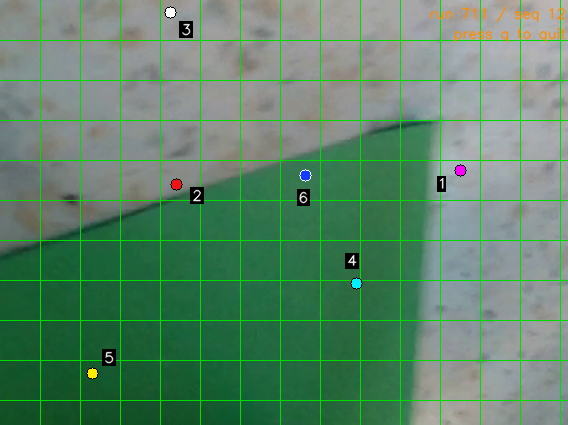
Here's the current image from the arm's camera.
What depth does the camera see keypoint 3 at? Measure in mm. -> About 54mm.
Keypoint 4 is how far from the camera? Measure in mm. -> That's 81mm.
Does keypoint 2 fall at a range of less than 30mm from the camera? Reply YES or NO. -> NO
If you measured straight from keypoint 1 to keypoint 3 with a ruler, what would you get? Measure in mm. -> Roughly 49mm.
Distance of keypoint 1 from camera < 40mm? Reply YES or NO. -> NO
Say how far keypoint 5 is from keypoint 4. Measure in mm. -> Around 36mm.
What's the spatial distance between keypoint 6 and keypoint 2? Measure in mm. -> ~16mm
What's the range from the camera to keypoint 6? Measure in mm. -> Keypoint 6 sits about 69mm away.
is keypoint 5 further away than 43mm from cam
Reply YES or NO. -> YES
